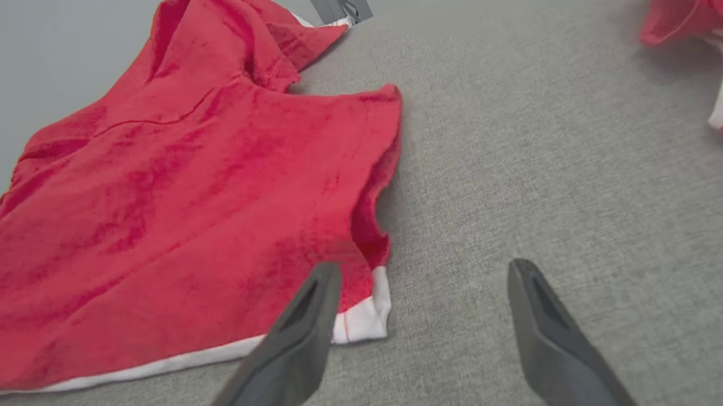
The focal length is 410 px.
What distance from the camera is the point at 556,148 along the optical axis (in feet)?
0.49

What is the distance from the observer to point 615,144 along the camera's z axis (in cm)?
13.7

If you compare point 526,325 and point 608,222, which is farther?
point 608,222

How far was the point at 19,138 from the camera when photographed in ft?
2.41

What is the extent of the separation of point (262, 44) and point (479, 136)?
0.560 ft

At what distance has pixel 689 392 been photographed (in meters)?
0.09

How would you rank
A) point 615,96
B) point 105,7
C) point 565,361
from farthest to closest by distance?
point 105,7, point 615,96, point 565,361

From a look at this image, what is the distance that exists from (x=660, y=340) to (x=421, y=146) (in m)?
0.12

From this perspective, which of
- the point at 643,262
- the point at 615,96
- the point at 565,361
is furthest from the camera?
the point at 615,96

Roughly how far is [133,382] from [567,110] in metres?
0.21

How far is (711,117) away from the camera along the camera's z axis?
12.1 cm

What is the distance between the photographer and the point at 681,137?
4.96 inches

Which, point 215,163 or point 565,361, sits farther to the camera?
point 215,163

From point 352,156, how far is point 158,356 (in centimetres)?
11.1

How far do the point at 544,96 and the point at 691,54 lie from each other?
0.191ft

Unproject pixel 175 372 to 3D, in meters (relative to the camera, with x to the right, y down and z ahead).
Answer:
(-0.073, 0.067, 0.173)

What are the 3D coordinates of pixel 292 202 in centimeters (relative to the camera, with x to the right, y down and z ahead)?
(-2.7, 0.0, 17.3)

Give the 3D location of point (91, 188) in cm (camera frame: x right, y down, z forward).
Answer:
(-13.3, -0.7, 22.2)

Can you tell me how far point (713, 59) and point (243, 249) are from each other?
19.4 cm

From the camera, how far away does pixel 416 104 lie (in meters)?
0.22

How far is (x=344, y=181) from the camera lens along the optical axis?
0.17m

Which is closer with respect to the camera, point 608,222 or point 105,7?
point 608,222

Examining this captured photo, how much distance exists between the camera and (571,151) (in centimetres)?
14.6
